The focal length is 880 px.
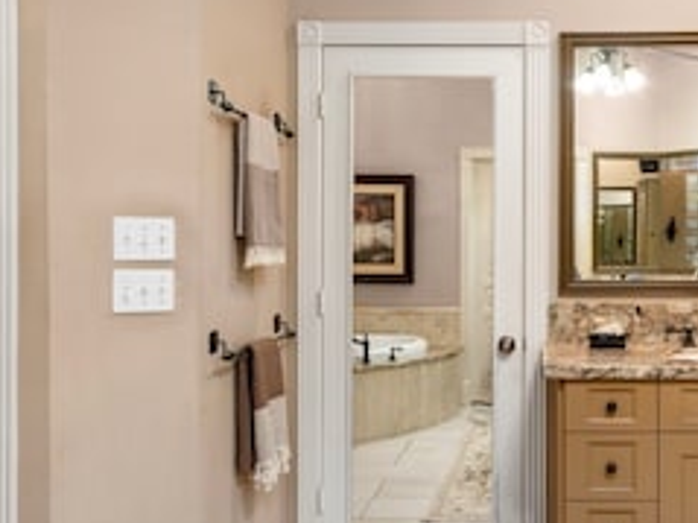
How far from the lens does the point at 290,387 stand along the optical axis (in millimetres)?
3558

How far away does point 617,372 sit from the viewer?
8.85ft

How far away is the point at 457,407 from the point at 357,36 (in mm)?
1498

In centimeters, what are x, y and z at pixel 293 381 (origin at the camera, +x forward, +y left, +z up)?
(357, 19, -46)

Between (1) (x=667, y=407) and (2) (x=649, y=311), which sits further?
(2) (x=649, y=311)

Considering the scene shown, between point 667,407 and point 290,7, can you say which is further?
point 290,7

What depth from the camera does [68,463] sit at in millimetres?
2515

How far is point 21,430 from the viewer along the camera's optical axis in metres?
2.50

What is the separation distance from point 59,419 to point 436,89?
1.80 meters

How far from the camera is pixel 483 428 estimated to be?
11.3 feet

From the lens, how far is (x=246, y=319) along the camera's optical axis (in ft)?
10.2

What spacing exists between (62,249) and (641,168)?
2.01 metres

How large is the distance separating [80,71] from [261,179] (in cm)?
69

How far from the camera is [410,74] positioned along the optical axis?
346 centimetres

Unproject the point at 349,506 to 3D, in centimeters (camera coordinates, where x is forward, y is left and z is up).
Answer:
(357, -3, -96)

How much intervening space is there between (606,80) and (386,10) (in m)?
0.90

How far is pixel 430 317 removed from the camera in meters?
3.49

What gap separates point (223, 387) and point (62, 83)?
40.4 inches

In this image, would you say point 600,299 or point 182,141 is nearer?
point 182,141

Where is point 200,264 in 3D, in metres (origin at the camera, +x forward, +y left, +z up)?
(2.69, 0.40, -0.01)

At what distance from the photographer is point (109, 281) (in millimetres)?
2547
